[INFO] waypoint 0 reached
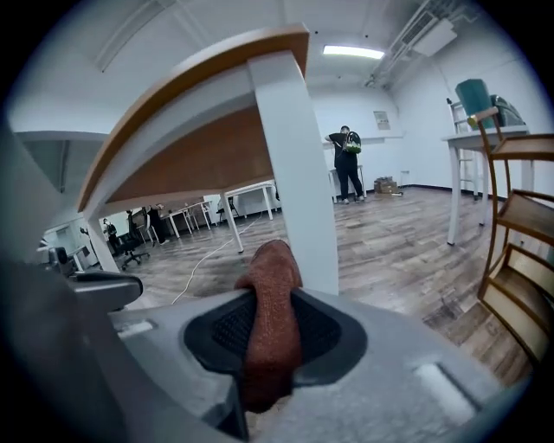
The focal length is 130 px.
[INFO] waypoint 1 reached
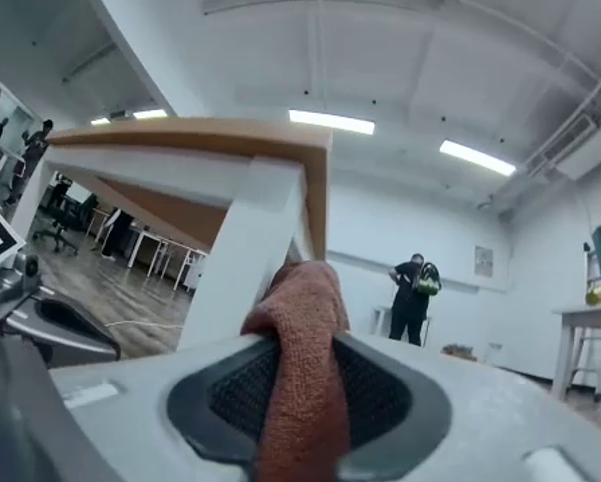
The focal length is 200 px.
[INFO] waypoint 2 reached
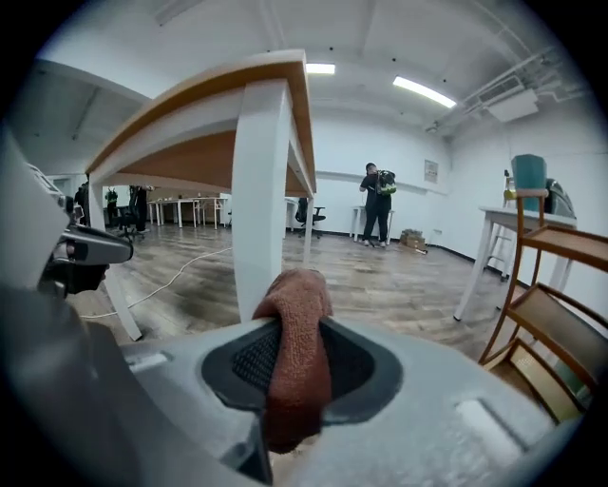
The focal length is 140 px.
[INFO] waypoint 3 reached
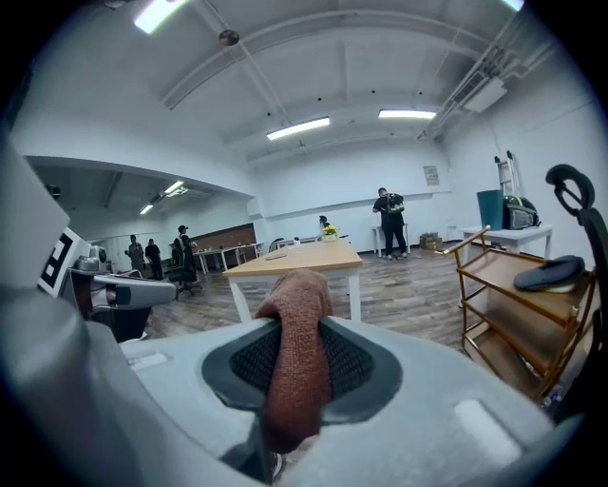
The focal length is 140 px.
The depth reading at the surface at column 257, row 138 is 284.9 cm.
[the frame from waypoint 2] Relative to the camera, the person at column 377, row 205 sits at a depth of 240.4 cm.
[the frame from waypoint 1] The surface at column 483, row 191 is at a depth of 290.2 cm.
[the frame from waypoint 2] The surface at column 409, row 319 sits 72.4 cm from the camera.
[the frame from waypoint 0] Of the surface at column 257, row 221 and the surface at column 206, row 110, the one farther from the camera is the surface at column 257, row 221.
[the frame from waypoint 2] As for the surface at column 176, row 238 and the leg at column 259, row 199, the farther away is the surface at column 176, row 238.
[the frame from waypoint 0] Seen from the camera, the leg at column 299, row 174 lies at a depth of 11.3 cm.
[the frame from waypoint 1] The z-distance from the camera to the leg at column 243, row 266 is 15.1 cm.
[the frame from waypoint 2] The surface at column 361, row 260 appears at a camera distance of 173.2 cm.
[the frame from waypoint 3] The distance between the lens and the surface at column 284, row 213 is 398.8 cm.
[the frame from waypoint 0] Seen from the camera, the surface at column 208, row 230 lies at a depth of 312.2 cm.
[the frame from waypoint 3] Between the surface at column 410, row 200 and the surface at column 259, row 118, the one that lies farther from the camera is the surface at column 410, row 200.
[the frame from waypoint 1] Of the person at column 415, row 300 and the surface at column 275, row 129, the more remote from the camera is the person at column 415, row 300.
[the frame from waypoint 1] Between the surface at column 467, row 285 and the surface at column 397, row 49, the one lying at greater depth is the surface at column 467, row 285.
